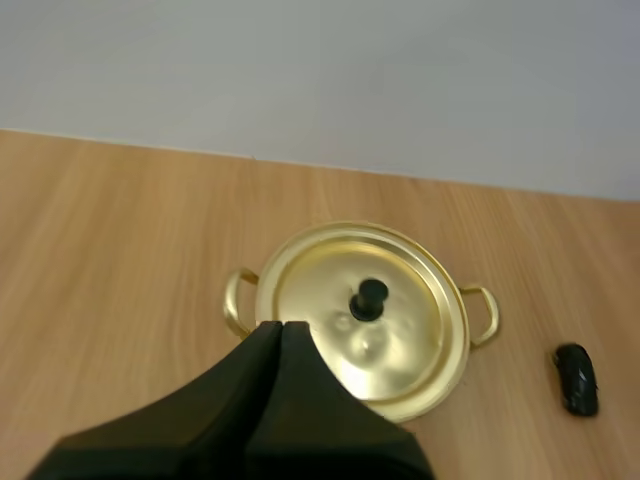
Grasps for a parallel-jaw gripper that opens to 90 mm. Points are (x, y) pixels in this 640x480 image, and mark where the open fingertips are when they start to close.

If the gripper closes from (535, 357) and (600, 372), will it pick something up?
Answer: Yes

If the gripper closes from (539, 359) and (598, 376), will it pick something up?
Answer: Yes

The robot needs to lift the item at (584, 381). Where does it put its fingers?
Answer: [[540, 383], [601, 377]]

